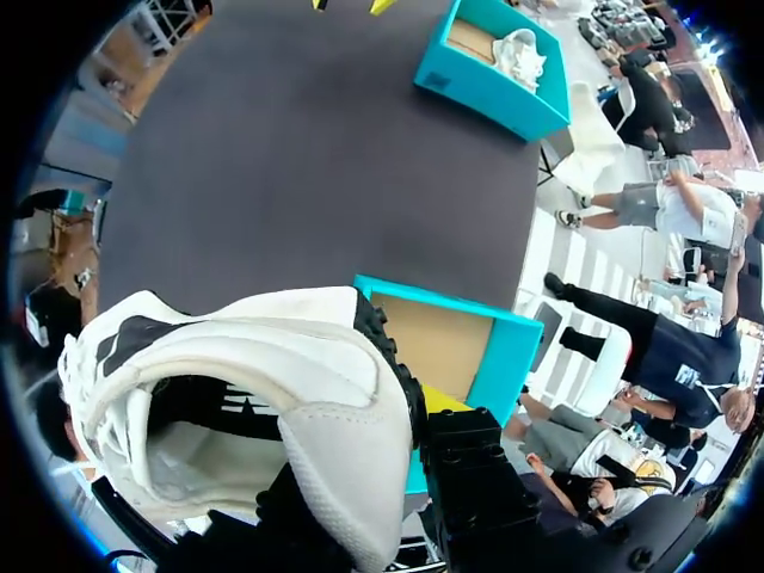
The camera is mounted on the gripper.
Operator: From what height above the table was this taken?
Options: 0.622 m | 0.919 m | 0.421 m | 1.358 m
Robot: 0.421 m
